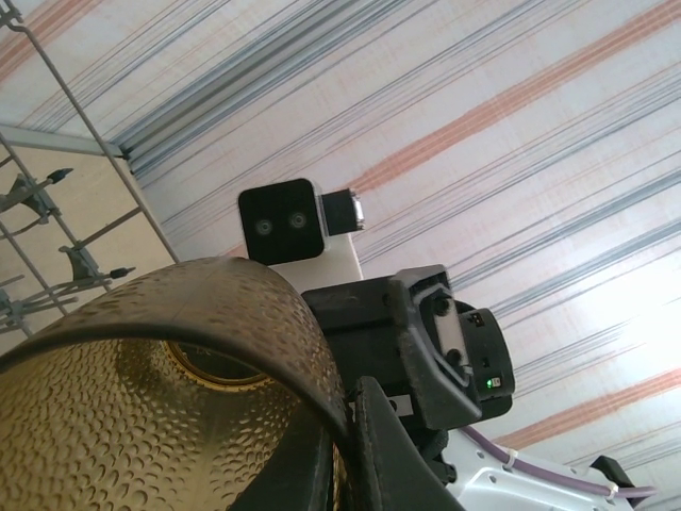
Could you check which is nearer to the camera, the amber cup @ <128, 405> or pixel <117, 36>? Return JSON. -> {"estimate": "amber cup @ <128, 405>"}
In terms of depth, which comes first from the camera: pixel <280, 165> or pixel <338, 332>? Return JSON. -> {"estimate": "pixel <338, 332>"}
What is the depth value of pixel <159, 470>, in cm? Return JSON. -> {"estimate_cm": 11.3}
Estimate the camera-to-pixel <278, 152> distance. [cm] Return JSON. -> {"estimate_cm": 71.1}
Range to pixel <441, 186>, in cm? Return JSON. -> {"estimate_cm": 68.5}
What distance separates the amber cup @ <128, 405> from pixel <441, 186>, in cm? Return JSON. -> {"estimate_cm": 63.1}
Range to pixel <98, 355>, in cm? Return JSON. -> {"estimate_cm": 11.3}
